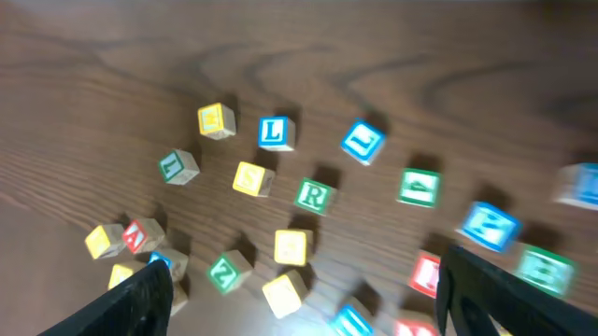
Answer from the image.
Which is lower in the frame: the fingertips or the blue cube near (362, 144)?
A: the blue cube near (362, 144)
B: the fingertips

B

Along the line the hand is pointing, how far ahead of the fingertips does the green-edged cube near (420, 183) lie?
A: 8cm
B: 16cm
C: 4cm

B

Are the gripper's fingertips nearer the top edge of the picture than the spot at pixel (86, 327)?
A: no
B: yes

B

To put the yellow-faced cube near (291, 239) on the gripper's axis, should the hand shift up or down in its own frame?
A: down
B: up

A

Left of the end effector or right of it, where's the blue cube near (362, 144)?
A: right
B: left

A

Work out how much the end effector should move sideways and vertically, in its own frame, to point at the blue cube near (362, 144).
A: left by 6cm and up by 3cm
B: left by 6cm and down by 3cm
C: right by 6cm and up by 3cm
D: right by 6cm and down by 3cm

D

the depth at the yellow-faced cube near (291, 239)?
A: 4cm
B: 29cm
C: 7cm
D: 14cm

B

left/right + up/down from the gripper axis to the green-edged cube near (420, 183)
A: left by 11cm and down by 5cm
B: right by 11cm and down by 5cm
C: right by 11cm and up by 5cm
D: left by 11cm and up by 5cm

B

